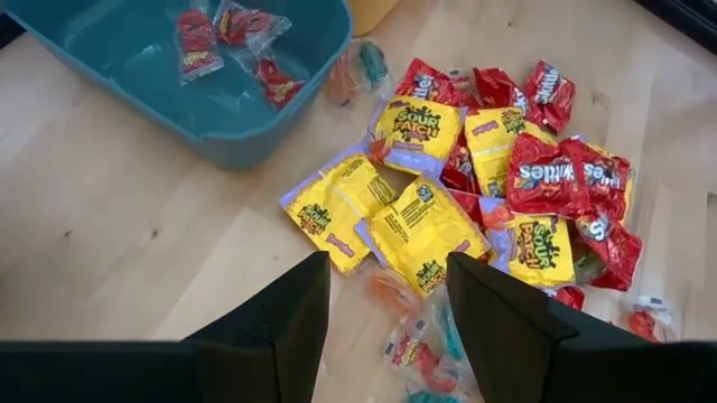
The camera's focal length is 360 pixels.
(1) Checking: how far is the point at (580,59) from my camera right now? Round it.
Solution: 43 centimetres, roughly.
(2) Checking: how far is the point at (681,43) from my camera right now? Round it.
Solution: 51 centimetres, roughly.
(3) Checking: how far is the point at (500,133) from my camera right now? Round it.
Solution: 31 centimetres, roughly.
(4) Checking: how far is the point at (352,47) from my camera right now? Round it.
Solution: 34 centimetres, roughly.
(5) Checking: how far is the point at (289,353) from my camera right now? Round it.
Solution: 7 centimetres, roughly.
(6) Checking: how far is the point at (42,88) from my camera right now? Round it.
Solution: 26 centimetres, roughly.
